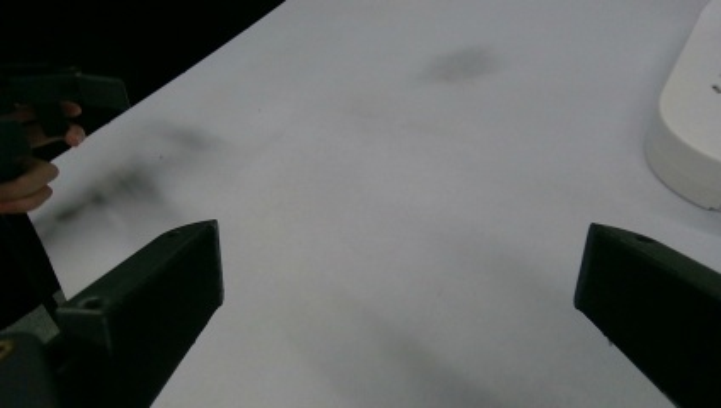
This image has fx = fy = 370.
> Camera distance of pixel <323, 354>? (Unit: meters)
Somewhere near 0.190 meters.
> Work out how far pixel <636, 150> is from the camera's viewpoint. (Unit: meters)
0.208 meters, roughly.
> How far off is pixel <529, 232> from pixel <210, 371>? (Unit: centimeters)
Straight line: 19.1 centimeters.
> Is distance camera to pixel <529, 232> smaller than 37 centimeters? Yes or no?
Yes.
